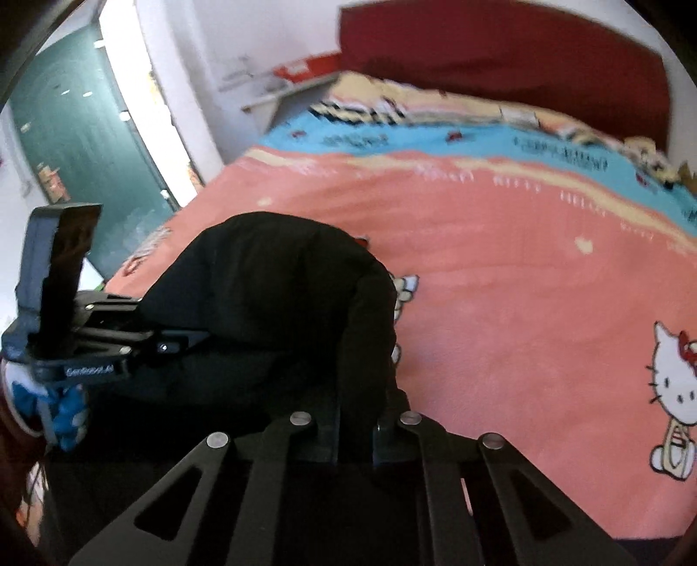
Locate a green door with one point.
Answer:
[79,144]

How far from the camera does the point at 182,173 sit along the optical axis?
63.80 inches

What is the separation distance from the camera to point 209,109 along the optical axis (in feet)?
2.54

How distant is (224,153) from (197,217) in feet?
2.13

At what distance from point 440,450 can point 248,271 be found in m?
0.14

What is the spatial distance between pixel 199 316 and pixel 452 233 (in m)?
0.30

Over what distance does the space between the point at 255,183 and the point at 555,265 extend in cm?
59.4

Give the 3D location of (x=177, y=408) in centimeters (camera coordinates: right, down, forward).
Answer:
(-14.1, 8.9, 16.6)

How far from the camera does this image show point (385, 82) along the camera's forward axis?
855 mm

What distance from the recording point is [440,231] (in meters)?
0.33

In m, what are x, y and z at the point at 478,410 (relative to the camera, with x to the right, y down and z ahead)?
(0.104, 0.095, 0.193)

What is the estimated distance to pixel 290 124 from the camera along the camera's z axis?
2.707 ft

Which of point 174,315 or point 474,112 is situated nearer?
point 174,315

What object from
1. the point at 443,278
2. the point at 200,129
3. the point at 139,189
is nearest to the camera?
the point at 443,278

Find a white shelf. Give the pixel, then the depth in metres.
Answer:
(296, 87), 0.842 metres

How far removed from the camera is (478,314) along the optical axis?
247mm

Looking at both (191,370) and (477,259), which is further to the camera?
(477,259)

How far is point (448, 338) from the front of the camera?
0.789 feet

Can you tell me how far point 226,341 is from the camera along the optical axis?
0.19m

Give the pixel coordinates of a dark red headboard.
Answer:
(501, 65)
